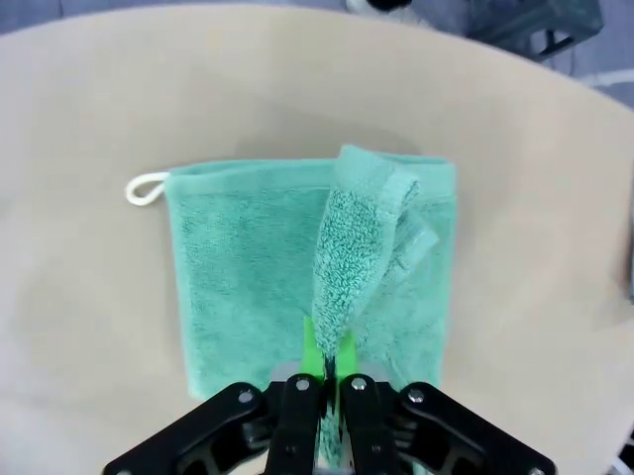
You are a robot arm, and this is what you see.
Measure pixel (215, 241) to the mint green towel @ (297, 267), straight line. 5.7cm
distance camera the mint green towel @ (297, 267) 23.8cm
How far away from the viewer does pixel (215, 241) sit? 22.8cm
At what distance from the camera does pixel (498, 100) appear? 23.6cm
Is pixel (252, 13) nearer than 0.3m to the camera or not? yes
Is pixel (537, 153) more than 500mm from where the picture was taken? no
